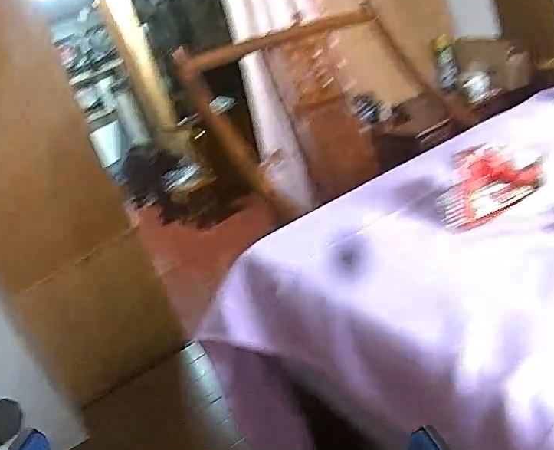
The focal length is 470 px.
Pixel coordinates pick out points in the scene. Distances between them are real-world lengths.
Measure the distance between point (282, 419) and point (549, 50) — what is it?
2.49 m

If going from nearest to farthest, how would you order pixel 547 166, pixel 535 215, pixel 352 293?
pixel 352 293 → pixel 535 215 → pixel 547 166

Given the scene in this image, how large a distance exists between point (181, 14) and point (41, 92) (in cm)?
271.0

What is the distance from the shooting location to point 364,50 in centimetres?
217.9

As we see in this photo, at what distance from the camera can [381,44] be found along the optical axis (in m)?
2.24

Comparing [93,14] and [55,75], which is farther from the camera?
[93,14]

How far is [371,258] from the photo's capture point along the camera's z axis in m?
0.38

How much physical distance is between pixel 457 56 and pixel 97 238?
211.8 cm

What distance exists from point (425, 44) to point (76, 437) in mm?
2532

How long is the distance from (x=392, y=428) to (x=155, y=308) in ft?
5.25

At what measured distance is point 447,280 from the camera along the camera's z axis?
0.32 metres

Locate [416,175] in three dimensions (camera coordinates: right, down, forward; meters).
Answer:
(0.156, -0.058, 0.512)

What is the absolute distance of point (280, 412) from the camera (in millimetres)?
559

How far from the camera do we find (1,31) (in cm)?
131.0

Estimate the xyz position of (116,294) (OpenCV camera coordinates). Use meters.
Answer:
(-0.606, 0.254, 1.695)

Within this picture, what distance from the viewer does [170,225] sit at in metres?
3.41

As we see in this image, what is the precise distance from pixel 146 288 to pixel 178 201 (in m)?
1.77

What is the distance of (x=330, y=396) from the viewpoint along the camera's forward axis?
392mm

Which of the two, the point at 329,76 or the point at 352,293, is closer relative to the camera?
the point at 352,293

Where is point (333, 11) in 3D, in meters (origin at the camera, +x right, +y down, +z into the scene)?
(0.277, -1.001, 2.029)

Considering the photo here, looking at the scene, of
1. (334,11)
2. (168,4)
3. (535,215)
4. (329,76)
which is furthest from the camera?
(168,4)

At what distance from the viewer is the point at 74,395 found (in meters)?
1.61
